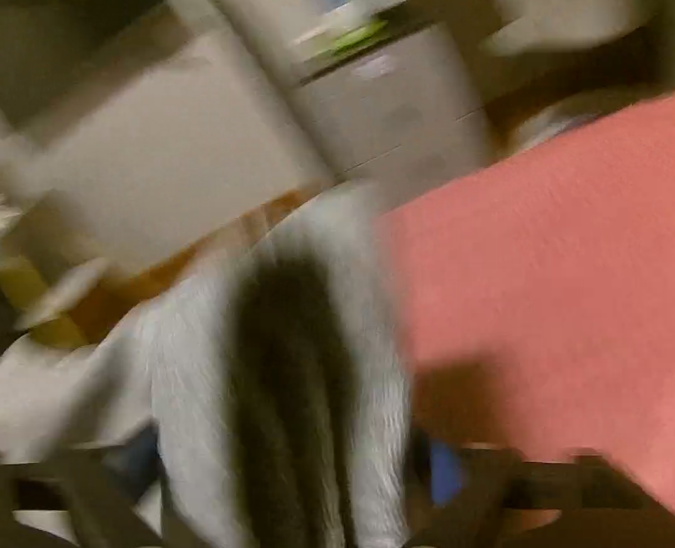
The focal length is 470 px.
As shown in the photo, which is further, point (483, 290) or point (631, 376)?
point (483, 290)

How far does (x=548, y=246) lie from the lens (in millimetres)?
385

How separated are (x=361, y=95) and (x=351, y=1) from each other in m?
0.426

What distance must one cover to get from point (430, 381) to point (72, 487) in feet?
0.993

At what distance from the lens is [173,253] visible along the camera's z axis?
2.046 metres

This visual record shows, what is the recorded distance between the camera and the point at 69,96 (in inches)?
64.64

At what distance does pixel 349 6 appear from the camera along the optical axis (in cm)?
143.8

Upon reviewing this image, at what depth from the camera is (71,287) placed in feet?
6.169

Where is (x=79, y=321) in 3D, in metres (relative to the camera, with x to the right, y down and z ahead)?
(-1.156, 0.197, 1.881)

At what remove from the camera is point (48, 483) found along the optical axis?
0.221 feet

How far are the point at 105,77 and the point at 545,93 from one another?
1.682m

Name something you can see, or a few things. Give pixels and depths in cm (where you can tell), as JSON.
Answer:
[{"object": "pants", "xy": [280, 376]}, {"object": "bedspread", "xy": [594, 294], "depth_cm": 32.3}]

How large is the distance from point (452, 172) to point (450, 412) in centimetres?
125.2

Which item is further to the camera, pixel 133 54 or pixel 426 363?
pixel 133 54

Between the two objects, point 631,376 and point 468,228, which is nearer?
point 631,376

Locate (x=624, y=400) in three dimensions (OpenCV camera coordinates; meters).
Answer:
(0.186, 0.075, 0.252)

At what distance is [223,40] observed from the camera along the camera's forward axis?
1.355 metres

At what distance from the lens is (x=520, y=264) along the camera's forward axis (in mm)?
387
